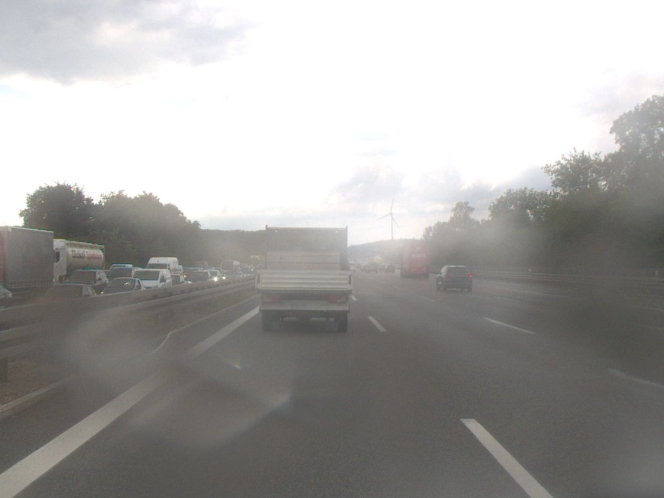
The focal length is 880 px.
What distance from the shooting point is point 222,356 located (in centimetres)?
1442

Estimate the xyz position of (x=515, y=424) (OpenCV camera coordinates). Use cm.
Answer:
(175, 159, 832)

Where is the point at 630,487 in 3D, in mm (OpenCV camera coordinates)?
(2062, 1573, 6013)

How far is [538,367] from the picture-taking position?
13.1m

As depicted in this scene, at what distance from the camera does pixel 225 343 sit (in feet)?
55.4

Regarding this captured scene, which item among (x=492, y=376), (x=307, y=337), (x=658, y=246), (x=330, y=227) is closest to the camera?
(x=492, y=376)

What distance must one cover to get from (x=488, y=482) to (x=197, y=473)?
2095mm

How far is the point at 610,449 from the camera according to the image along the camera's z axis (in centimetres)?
728

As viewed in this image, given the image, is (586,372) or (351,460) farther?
(586,372)

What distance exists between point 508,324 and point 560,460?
53.5 ft

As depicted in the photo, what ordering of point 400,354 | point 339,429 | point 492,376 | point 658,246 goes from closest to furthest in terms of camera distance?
point 339,429
point 492,376
point 400,354
point 658,246

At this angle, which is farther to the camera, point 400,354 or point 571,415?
point 400,354

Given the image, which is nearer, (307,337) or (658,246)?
(307,337)

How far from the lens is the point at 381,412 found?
912 cm

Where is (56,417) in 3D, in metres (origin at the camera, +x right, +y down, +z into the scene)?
(-2.71, 1.58, 8.59)

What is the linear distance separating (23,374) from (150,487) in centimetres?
625

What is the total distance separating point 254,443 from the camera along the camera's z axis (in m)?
7.53

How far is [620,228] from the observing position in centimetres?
7511

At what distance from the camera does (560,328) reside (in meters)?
21.4

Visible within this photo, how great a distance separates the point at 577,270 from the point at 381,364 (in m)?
54.6

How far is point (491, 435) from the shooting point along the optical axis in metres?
7.86

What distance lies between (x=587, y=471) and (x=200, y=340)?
1187 centimetres

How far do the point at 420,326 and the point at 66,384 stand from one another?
12.4 m
